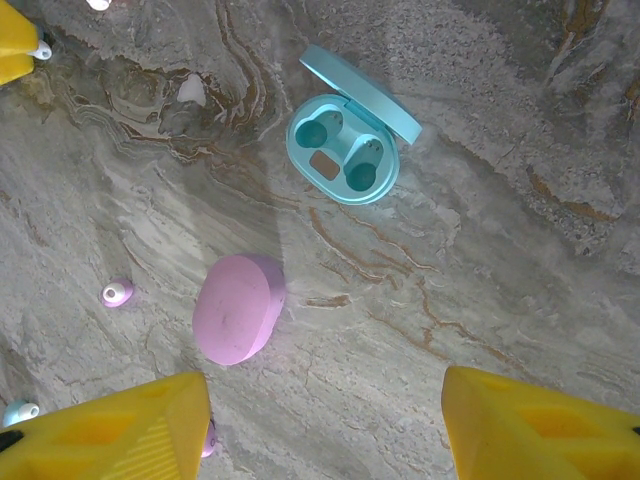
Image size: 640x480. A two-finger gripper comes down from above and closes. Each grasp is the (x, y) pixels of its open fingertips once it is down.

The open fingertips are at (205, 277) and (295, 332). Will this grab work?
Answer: Yes

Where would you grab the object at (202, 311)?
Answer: [[198, 271], [304, 338]]

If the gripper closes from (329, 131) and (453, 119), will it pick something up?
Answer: Yes

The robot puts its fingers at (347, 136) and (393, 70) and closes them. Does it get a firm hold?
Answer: Yes

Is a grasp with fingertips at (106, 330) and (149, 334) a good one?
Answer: No

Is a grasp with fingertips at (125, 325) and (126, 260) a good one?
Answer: Yes

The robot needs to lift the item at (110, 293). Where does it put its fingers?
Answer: [[121, 265], [130, 320]]

